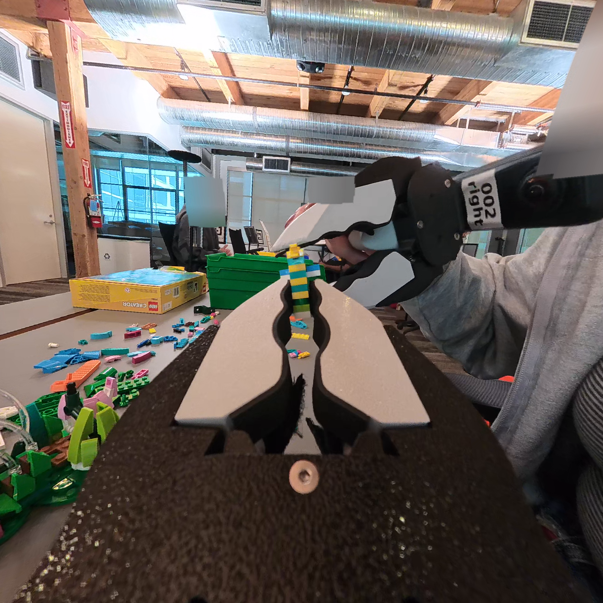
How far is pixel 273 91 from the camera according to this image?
448.3cm

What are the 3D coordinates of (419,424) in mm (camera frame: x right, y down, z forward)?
(30, 31, 63)

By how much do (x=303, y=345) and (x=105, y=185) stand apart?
6.228 meters

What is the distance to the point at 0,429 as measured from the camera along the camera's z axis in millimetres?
206

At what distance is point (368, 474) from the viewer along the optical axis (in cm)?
5.0

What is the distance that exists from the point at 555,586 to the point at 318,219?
14.6 centimetres

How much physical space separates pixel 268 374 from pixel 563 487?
1.162 ft

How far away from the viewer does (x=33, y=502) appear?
0.153m

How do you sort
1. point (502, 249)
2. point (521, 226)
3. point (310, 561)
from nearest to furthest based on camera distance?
point (310, 561)
point (521, 226)
point (502, 249)

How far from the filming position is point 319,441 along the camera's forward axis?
0.739 ft

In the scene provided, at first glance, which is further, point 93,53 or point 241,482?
point 93,53

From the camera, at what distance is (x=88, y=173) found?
299.8 cm

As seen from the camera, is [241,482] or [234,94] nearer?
[241,482]

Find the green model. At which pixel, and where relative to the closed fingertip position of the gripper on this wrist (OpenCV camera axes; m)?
(35, 457), offset (-0.155, 0.100, 0.004)

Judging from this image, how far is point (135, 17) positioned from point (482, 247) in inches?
158.31

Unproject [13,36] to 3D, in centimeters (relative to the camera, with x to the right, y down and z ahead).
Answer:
(-366.1, -336.6, 321.1)

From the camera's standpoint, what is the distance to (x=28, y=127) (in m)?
3.520

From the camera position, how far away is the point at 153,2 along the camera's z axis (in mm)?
2025
